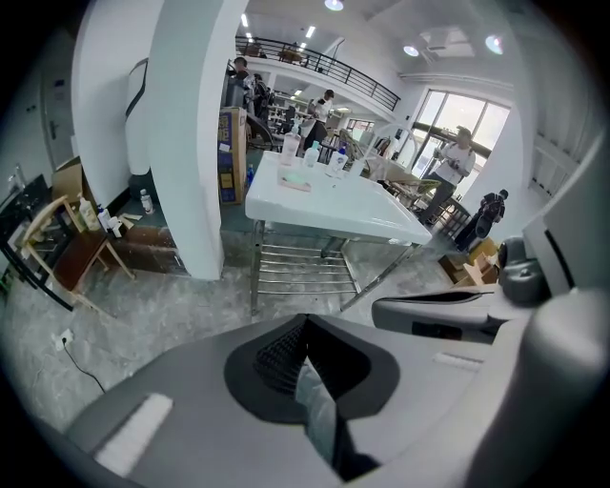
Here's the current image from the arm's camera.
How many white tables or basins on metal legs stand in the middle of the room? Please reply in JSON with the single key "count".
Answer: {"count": 1}
depth check: the point at (325, 221) beyond the point at (373, 196)?
Answer: Nope.
Has the point at (275, 136) got more than 100 cm of space between it and the camera?
Answer: Yep.
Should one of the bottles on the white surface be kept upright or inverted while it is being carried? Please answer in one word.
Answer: Upright
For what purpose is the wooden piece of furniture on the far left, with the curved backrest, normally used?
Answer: Sitting on
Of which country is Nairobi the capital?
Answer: Kenya
Let me check the distance from the soap seen at (295, 182) to the point at (325, 221). [cm] A rough figure will do.
Answer: 28
From this vantage point, how far off is the soap seen at (295, 182) in cm? A rough figure will do.
Answer: 55
